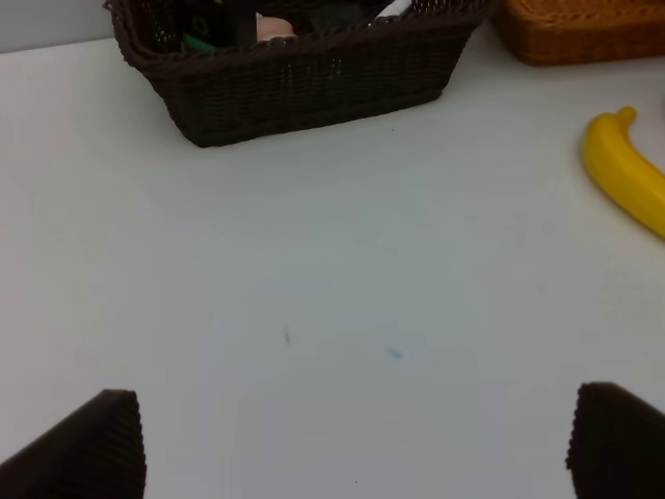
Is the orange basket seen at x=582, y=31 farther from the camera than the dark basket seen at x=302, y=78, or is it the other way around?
The orange basket
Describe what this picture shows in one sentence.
A white tabletop seen from above has a dark brown basket holding assorted items at the top, part of a lighter orange-brown container in the top right corner, a yellow banana at the right edge, and dark gripper parts in the bottom corners.
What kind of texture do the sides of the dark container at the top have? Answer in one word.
Woven
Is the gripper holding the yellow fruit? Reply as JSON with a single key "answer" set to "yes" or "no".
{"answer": "no"}
